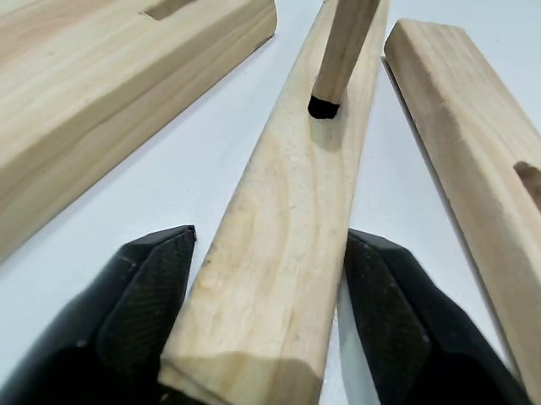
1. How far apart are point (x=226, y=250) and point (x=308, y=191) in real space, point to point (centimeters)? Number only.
3.4
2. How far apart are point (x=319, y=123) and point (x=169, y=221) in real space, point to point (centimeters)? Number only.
7.2
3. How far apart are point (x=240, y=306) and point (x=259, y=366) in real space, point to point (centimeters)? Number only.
1.5
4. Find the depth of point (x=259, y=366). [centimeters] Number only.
6.2
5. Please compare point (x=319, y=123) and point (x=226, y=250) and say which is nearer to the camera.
point (x=226, y=250)
